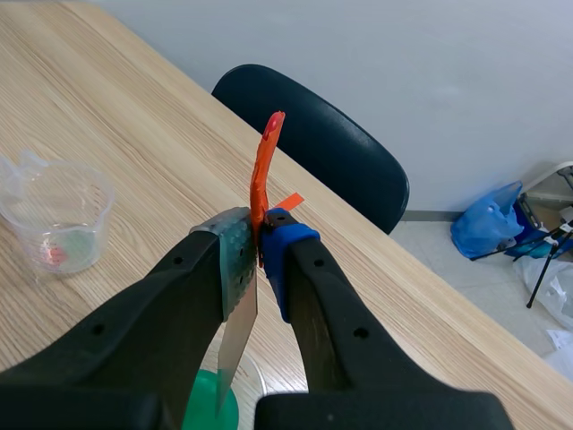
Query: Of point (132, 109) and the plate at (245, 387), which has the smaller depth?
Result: the plate at (245, 387)
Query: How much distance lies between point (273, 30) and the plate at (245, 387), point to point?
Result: roughly 33.3 inches
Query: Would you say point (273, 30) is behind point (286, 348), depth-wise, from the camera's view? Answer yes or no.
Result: yes
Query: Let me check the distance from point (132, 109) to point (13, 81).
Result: roughly 6.7 inches
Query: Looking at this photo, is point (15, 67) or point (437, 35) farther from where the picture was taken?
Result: point (437, 35)
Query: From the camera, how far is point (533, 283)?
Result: roughly 71.0 inches
